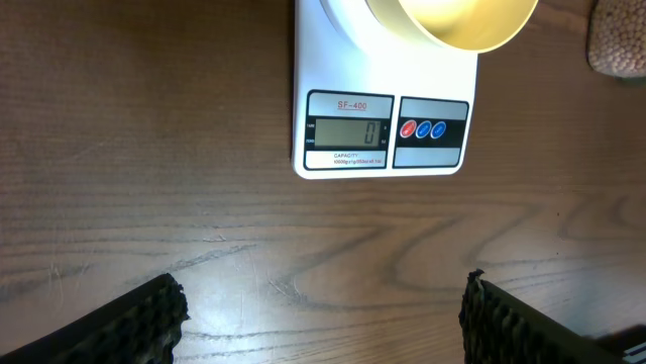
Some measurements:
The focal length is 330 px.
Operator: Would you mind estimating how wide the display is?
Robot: About 1.9 cm.
